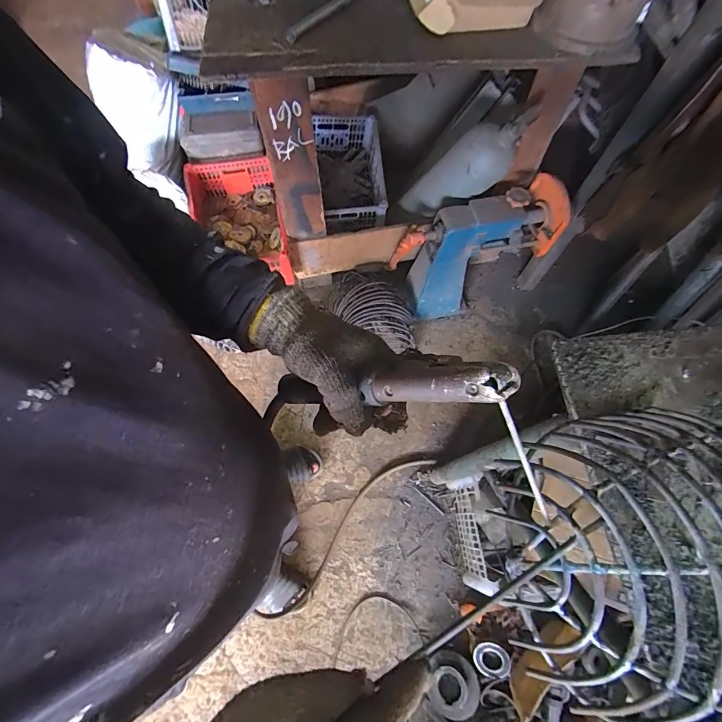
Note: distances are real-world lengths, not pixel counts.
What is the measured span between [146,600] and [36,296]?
0.517ft

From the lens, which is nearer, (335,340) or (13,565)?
(13,565)

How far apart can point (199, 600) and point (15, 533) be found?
4.57 inches

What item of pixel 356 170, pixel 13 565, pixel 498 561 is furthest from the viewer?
pixel 356 170

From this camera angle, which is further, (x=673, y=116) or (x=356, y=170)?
(x=356, y=170)

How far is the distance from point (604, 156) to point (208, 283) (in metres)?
1.157

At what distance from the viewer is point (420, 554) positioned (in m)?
1.116

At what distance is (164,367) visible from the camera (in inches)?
9.04

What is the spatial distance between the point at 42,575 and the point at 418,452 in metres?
1.136

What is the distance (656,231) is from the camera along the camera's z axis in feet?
3.298

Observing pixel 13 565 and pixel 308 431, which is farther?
pixel 308 431

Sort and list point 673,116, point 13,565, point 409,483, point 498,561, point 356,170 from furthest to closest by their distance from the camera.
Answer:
point 356,170
point 409,483
point 498,561
point 673,116
point 13,565

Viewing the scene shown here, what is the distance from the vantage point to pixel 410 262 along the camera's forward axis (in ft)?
4.383

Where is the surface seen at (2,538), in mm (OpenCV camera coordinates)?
(-136, 67, 145)

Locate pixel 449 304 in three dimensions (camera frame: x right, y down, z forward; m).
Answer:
(0.313, -0.201, 1.354)

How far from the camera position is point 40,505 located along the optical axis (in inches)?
6.22

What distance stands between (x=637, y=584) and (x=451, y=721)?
1046 millimetres

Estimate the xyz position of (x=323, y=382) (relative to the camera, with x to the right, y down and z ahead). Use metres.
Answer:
(-0.030, 0.018, 0.310)

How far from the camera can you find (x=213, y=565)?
0.771ft

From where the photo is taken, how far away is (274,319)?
0.338 meters

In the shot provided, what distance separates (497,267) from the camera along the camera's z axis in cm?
145.1

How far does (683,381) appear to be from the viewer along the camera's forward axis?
1.259 ft

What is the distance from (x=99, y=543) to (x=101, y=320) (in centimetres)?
10.6
